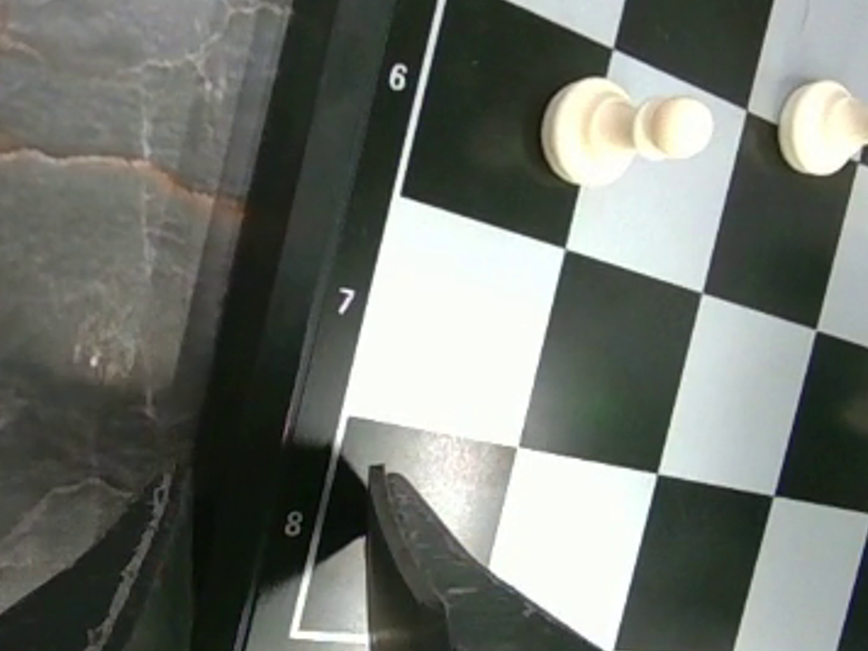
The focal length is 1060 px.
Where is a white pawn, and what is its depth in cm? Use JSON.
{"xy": [603, 132], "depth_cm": 15.5}
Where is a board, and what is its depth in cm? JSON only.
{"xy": [654, 359], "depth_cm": 17.4}
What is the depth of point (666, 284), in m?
0.173
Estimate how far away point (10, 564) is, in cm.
14.6
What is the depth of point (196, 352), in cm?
15.4
